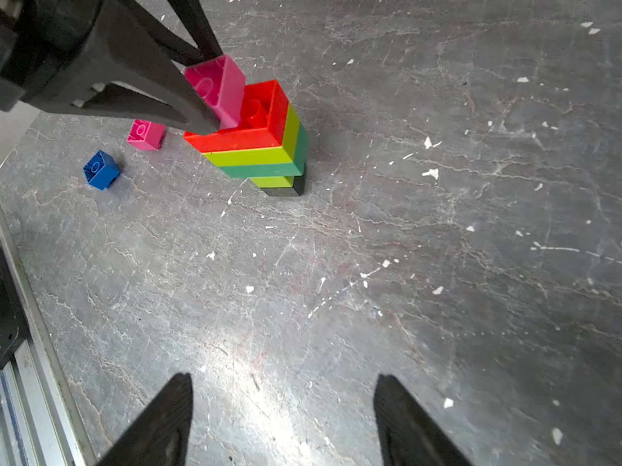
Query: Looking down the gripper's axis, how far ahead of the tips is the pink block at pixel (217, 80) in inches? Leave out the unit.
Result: 4.6
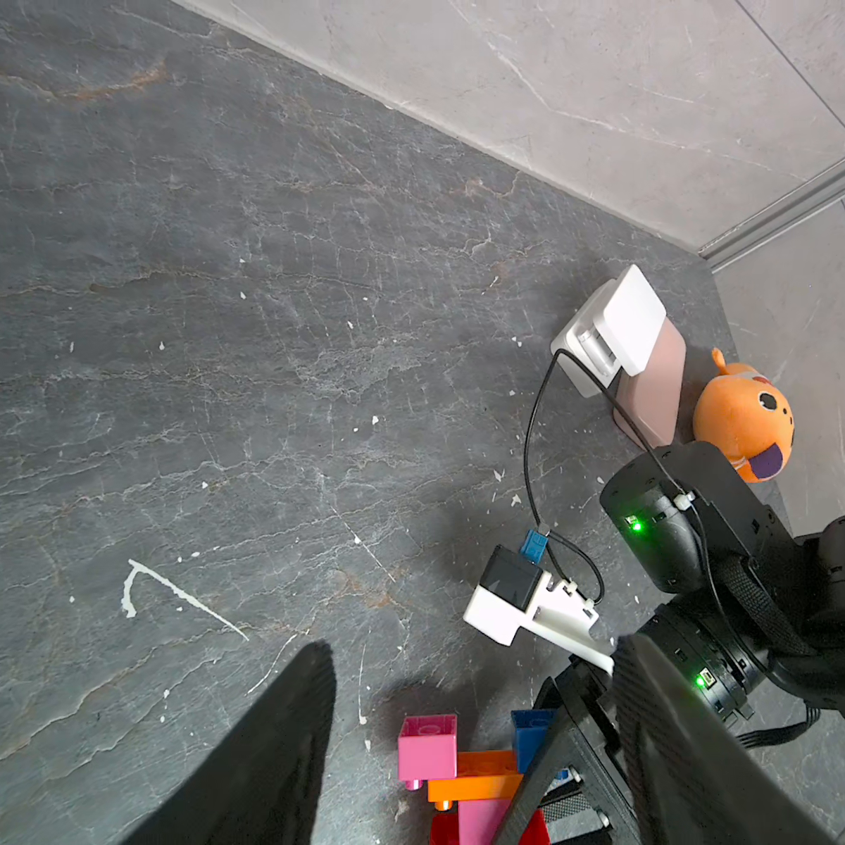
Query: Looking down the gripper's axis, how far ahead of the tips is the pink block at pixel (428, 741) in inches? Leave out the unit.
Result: 3.2
